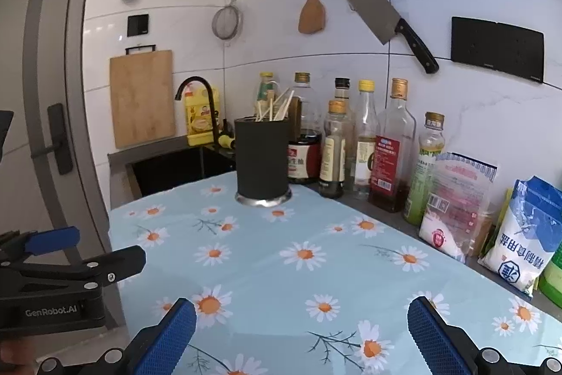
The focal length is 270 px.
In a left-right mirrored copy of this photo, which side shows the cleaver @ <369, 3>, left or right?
left
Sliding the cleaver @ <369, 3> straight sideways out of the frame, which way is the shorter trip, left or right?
right
